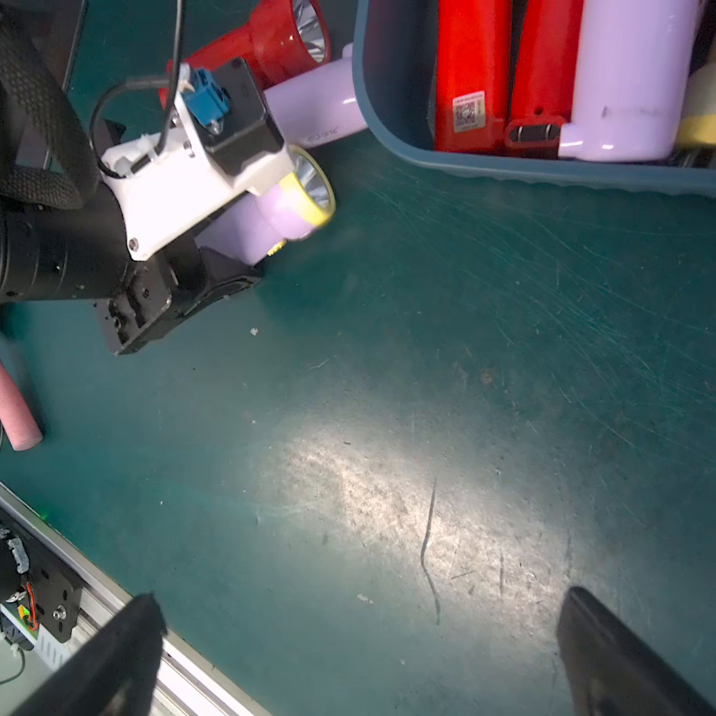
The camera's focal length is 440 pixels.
How far should you strafe to line up with the tub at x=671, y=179?
It's 11.5 centimetres right.
Based on the hand-eye camera, up or down to aim at the tub?
Needs to go up.
From the camera, how far is the tub?
Roughly 15.6 centimetres.
